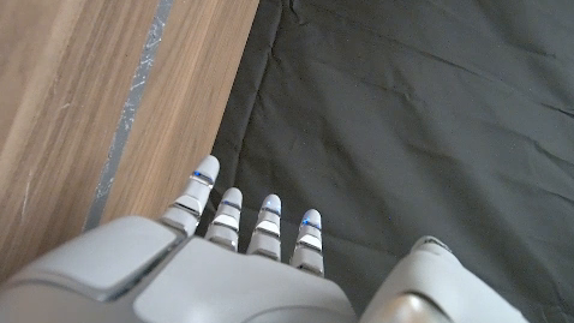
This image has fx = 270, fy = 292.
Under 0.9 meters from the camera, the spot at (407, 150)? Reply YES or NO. YES.
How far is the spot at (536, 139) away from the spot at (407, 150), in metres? 0.263
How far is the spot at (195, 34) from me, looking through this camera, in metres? 0.325
